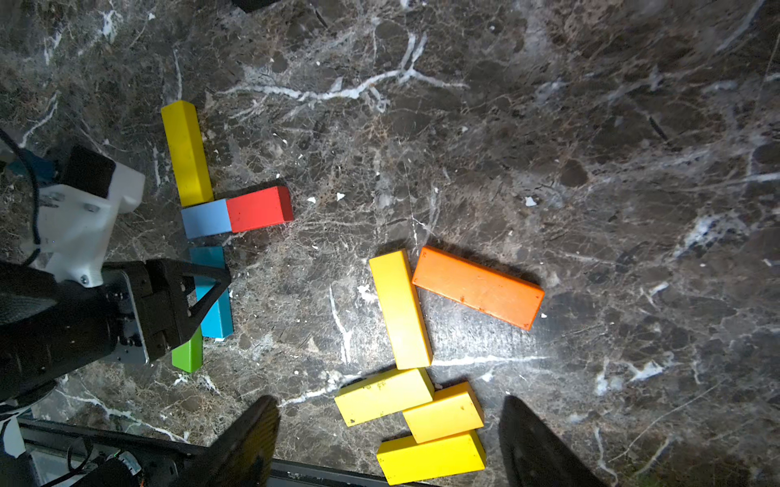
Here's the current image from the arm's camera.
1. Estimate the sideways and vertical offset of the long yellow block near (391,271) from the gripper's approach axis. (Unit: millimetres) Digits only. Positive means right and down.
[2, 23]
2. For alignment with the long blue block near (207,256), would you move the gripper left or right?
left
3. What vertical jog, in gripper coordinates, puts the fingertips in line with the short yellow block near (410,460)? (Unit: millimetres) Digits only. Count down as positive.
168
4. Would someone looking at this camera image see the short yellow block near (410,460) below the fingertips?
yes
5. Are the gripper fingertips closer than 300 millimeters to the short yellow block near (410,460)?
yes
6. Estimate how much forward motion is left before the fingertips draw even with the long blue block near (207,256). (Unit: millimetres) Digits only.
181
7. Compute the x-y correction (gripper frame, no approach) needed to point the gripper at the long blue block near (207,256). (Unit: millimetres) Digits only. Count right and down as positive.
[-184, 42]
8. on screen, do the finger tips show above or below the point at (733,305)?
below
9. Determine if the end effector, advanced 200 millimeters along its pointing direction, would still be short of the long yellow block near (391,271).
no
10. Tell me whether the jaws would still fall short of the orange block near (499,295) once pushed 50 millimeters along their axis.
yes
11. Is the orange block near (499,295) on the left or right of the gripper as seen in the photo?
right
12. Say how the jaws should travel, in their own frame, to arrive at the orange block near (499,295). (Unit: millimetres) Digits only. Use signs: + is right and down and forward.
[79, 26, 97]
